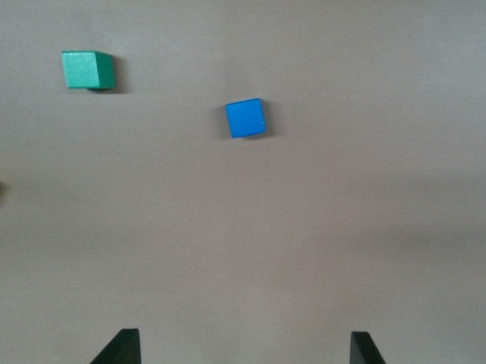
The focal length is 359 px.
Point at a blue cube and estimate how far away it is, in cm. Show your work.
Location: (245, 118)
Edge pixels: (227, 123), (266, 115)
Apparent size = √((266 - 227)² + (123 - 115)²) = 40 px
True size ≈ 5.8 cm
Distance from the camera = focal length × true size / apparent size = 359 × 5.8 / 40 = 52.1 cm
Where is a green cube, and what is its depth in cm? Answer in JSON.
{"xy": [89, 69], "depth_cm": 49.8}
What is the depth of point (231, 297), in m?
0.656
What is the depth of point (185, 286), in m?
0.652
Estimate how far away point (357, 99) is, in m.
0.549
